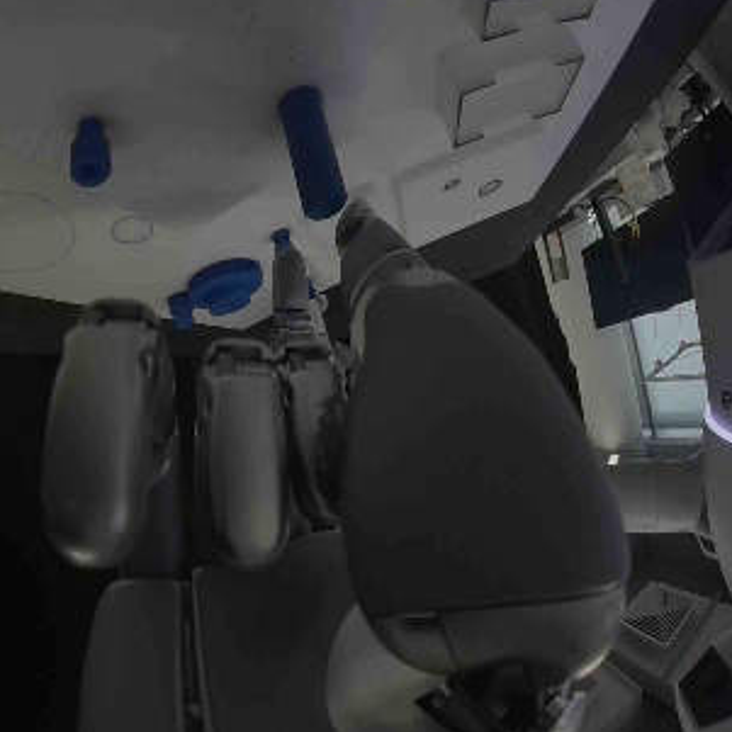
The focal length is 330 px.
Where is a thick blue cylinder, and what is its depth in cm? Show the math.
Pixel: (312, 154)
Edge pixels: (295, 88), (328, 217)
Size in pixels = √((328 − 295)² + (217 − 88)²) = 133 px
True size ≈ 4.4 cm
Depth = focal length × true size / size in pixels = 330 × 4.4 / 133 = 10.9 cm
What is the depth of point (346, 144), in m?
0.167
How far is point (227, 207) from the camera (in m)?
0.172
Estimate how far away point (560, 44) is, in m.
0.114
